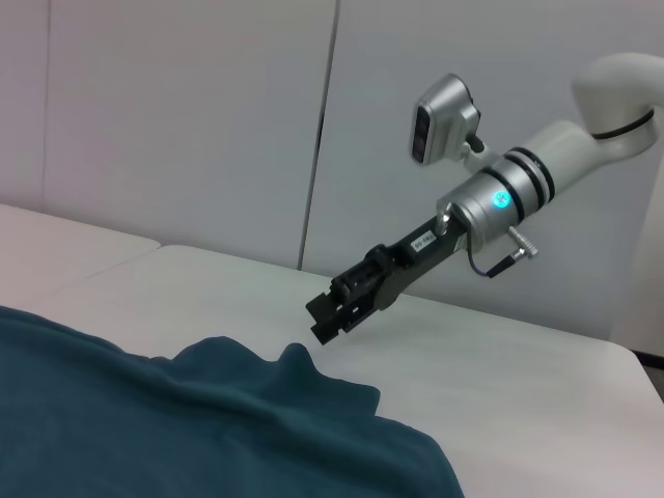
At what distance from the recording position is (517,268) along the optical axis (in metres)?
0.761

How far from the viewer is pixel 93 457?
0.381m

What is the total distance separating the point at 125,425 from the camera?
411mm

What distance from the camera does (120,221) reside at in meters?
0.872

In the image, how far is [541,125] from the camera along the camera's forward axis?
71.5 cm

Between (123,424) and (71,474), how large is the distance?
54mm

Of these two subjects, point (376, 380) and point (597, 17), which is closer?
point (376, 380)

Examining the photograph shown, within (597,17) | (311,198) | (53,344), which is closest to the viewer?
(53,344)

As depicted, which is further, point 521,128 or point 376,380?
point 521,128

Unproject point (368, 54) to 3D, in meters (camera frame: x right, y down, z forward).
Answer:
(0.051, -0.233, 0.741)

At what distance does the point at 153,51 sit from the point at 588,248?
582 mm

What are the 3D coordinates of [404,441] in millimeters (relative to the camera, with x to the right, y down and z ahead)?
(54, 129, 436)

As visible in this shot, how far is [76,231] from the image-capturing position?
0.828 metres

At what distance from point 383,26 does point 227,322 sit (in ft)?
1.256

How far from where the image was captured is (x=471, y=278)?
778 mm

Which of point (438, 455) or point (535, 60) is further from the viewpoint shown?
point (535, 60)

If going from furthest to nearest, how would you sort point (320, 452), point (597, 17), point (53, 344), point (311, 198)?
point (311, 198), point (597, 17), point (53, 344), point (320, 452)

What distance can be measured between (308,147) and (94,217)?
0.323 metres

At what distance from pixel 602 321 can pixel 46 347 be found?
0.601 m

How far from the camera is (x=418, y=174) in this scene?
2.496 ft

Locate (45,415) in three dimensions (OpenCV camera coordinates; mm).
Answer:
(-181, 105, 413)

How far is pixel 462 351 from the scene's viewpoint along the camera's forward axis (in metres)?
0.641

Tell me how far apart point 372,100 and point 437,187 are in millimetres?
129
